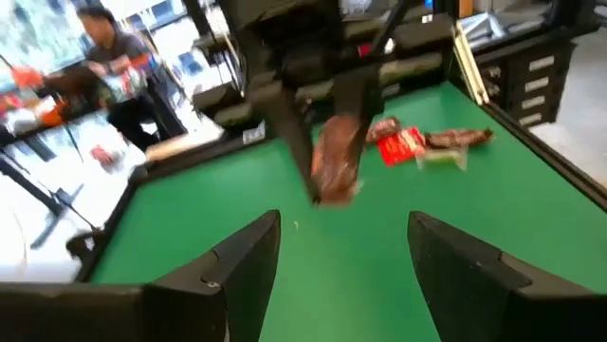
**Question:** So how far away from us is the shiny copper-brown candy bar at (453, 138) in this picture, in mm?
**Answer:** 458 millimetres

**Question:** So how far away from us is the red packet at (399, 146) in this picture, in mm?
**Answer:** 500 millimetres

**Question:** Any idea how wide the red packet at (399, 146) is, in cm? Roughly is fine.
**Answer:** 7 centimetres

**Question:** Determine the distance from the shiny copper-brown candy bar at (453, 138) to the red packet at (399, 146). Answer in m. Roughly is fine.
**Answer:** 0.08 metres

